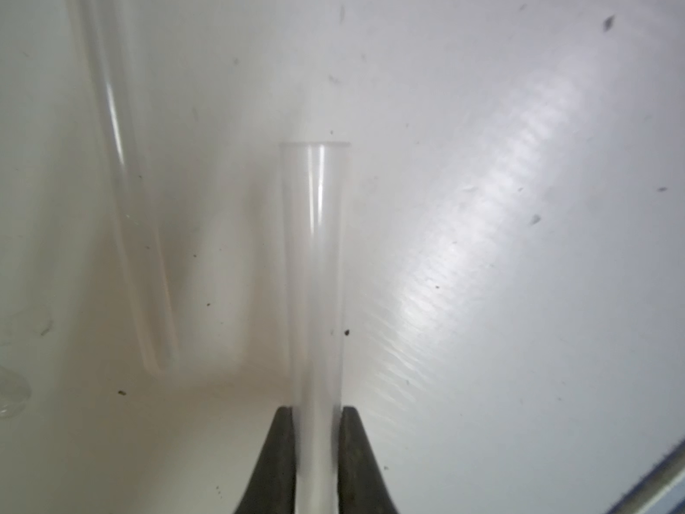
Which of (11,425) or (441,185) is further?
(11,425)

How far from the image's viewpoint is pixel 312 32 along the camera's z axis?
3.71 inches

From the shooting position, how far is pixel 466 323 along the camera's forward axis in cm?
11.7

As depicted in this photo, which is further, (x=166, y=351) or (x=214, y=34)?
(x=166, y=351)

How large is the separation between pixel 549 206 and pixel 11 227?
0.209 meters

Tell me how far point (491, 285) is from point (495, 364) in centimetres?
3.2

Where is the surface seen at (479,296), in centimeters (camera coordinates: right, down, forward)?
(5.1, 1.4, 11.5)

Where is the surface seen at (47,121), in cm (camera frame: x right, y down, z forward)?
(-11.1, -4.8, 10.0)

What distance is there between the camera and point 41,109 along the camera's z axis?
0.099 metres

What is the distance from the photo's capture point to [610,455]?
131 mm

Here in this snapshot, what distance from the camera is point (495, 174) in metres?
0.104

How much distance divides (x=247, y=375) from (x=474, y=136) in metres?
0.124

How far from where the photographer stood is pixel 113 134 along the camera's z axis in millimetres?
101

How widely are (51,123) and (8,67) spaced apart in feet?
0.072

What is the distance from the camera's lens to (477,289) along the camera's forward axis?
114 millimetres

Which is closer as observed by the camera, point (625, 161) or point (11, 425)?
point (625, 161)

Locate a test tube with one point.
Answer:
[314,269]

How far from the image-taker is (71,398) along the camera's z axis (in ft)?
0.422
